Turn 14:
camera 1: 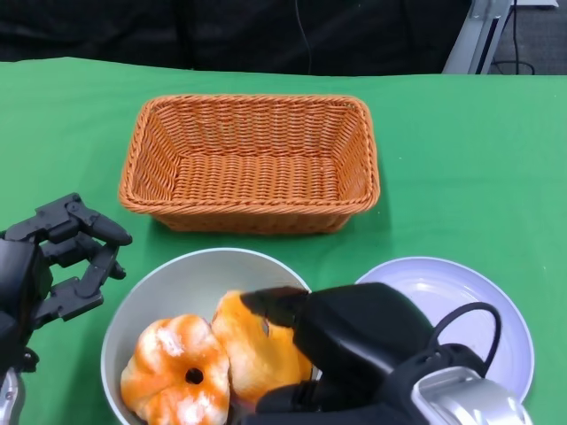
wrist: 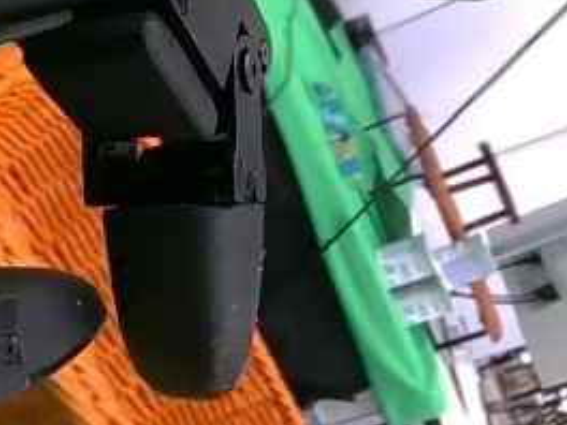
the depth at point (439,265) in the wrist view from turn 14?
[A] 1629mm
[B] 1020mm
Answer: [B] 1020mm
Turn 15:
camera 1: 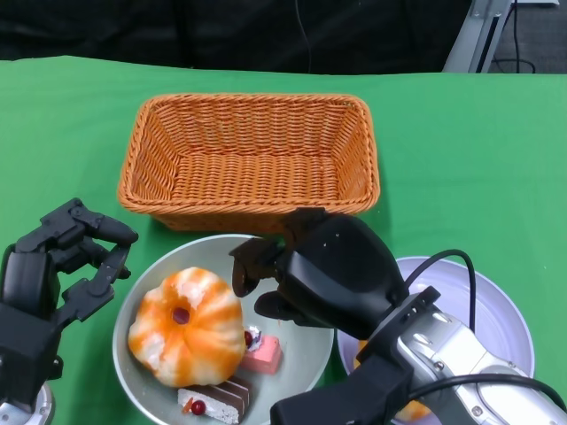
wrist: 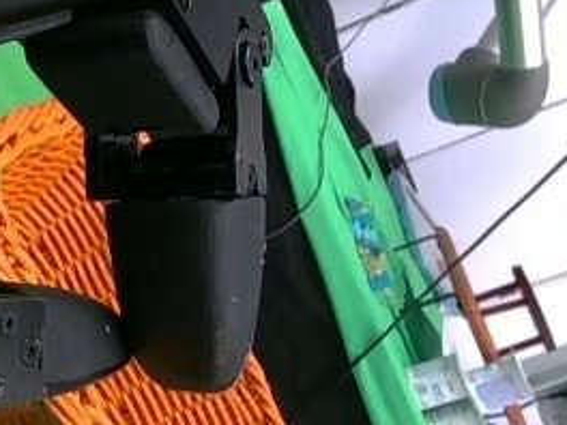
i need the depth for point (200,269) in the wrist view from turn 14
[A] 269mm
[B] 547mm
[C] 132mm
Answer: [C] 132mm
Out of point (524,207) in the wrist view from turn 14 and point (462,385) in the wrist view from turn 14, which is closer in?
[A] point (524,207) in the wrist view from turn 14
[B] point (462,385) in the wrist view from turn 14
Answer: [B] point (462,385) in the wrist view from turn 14
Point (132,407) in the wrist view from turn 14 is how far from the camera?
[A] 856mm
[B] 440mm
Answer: [B] 440mm
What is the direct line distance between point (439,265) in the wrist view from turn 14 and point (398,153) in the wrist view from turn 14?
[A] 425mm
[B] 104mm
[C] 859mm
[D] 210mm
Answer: [A] 425mm
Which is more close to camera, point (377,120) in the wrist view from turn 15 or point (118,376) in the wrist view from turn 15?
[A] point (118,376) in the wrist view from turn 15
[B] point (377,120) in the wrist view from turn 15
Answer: [A] point (118,376) in the wrist view from turn 15
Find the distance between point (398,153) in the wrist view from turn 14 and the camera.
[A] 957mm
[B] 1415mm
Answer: [B] 1415mm
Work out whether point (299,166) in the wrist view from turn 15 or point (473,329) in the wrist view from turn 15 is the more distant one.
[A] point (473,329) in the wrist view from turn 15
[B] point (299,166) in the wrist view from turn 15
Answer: [A] point (473,329) in the wrist view from turn 15
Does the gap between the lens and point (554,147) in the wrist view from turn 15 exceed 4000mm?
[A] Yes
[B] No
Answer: [B] No
